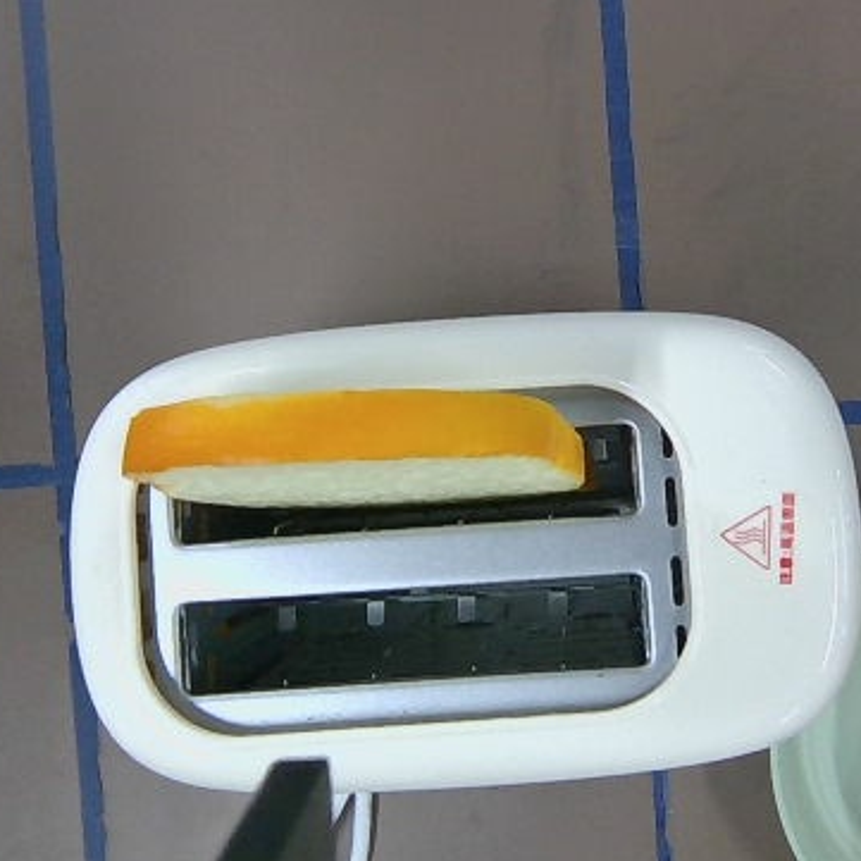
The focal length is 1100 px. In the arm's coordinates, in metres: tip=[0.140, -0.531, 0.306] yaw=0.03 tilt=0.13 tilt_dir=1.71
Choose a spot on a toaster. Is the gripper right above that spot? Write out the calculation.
Toaster: at (647, 618)
Going straight down, the gripper lands at: (633, 600)
Error right in the picture: about 0.004 m
Error up in the picture: about -0.005 m
Picture right, in the arm's axes = (cos(yaw), sin(yaw)) = (cos(0.03), sin(0.03)) = (1.000, 0.030)
Picture up, in the arm's axes = (-sin(yaw), cos(yaw)) = (-0.030, 1.000)
Move = error right * picture right + error up * picture up = 0.004 * (1.000, 0.030) + (-0.005) * (-0.030, 1.000) = (0.004, -0.005) m
New position = tip + move = (0.140, -0.531) + (0.004, -0.005) = (0.144, -0.536) m
Length of the move = sqrt(0.004^2 + (-0.005)^2) = 0.006 m
Lined up (within 0.02 m)? 0.006 < 0.02, so yes
